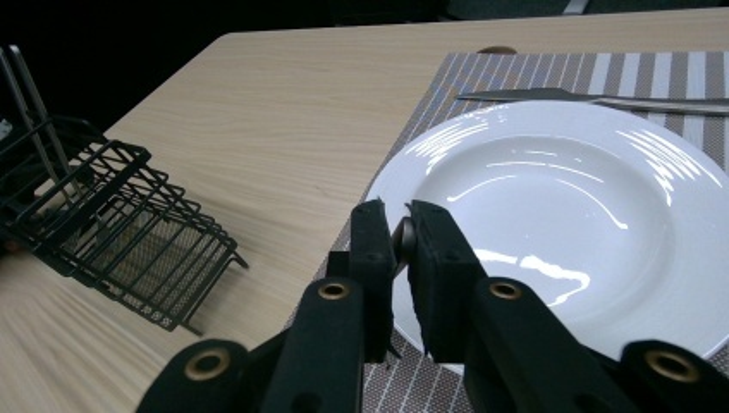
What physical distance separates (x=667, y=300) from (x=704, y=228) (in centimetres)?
4.8

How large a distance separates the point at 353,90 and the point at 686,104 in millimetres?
313

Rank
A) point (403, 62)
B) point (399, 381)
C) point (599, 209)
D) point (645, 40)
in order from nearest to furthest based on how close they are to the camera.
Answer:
point (399, 381)
point (599, 209)
point (645, 40)
point (403, 62)

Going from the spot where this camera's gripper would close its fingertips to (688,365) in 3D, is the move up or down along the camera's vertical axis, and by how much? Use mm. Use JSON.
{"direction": "down", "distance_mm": 17}

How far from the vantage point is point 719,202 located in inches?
7.86

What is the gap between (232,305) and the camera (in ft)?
0.973

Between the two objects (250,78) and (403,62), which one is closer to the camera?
(403,62)

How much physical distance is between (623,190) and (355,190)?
201mm

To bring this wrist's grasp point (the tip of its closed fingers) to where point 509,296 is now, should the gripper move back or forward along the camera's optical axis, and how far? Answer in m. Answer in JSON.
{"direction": "back", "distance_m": 0.043}

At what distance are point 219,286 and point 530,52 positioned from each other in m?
0.384

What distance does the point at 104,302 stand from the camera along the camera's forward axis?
13.58 inches

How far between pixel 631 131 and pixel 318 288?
263 millimetres

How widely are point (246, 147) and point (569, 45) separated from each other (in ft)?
1.202

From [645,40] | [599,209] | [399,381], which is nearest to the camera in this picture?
[399,381]

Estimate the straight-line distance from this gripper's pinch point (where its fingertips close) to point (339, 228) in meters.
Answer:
0.205

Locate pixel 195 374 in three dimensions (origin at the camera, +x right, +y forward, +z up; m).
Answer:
(-0.025, 0.055, -0.025)

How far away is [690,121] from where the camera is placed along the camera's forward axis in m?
0.277

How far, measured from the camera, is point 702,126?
0.891ft

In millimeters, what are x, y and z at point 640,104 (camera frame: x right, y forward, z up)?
(219, 294, 81)

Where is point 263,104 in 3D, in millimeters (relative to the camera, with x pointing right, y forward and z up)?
(-132, 495, 135)

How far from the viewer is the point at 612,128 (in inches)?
9.96

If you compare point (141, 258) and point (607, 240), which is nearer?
point (607, 240)

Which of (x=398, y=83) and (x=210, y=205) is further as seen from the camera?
(x=398, y=83)

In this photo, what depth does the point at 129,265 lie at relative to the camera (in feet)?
1.191

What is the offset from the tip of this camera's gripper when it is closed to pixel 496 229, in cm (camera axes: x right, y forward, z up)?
(8.4, 14.9, -1.0)

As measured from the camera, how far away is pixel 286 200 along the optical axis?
1.174 feet

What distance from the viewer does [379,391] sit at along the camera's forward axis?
8.73 inches
